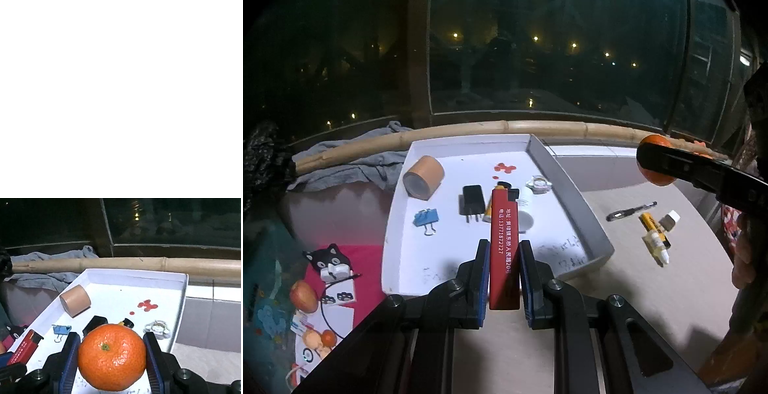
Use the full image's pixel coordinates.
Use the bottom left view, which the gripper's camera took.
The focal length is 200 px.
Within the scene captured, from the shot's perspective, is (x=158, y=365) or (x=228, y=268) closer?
(x=158, y=365)

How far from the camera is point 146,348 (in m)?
0.107

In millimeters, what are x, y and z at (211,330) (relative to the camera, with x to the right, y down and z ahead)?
(212, 80, 413)

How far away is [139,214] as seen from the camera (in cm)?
45.5

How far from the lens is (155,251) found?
48.2cm

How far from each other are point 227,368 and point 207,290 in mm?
197

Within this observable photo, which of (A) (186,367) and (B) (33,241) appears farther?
(B) (33,241)

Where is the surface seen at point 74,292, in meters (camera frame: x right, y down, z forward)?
(-0.094, -0.007, 0.389)

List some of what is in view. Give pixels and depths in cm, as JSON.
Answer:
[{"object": "bamboo pole", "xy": [239, 269], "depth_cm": 35.0}]

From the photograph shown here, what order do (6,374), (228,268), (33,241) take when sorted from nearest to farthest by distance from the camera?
(6,374), (228,268), (33,241)

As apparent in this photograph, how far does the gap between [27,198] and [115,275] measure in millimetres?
465

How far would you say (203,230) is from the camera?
1.361 feet

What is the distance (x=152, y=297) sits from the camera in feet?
1.347

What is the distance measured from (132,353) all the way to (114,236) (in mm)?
461

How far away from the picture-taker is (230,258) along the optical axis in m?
0.400

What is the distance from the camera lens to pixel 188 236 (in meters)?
0.438

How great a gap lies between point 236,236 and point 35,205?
2.122 feet

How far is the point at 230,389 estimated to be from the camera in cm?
6.9
